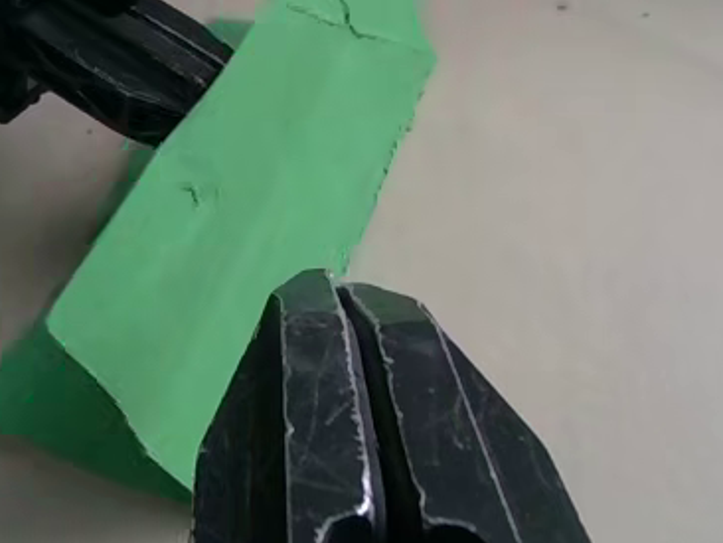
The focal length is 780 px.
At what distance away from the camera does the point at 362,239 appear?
0.645 feet

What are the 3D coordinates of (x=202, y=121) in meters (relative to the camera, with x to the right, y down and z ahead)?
(-0.034, -0.032, 0.161)

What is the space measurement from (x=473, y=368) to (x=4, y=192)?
0.612 feet

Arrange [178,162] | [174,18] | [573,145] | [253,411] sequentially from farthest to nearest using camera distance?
[573,145], [174,18], [178,162], [253,411]

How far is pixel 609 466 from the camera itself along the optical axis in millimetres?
160

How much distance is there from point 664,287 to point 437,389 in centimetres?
12.6

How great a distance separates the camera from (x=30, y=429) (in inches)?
7.02

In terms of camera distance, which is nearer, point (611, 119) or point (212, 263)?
point (212, 263)

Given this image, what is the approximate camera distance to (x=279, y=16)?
0.183 m

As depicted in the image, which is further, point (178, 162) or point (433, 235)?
point (433, 235)

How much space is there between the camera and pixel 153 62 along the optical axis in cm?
17.1

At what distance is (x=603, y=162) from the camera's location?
0.673ft

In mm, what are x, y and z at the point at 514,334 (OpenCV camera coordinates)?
(34, 14, 178)

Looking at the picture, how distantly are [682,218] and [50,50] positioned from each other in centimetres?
15.5

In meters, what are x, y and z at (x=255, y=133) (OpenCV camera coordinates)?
(-0.024, -0.032, 0.174)

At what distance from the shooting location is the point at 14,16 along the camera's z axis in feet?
0.545

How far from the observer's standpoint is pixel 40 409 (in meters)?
0.181

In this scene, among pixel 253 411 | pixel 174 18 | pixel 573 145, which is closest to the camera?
pixel 253 411

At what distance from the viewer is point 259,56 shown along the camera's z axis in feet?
0.580

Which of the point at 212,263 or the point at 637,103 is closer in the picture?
the point at 212,263

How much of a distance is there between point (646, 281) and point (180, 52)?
0.392 feet

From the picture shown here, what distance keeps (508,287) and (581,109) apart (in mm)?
64

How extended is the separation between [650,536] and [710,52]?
143 mm
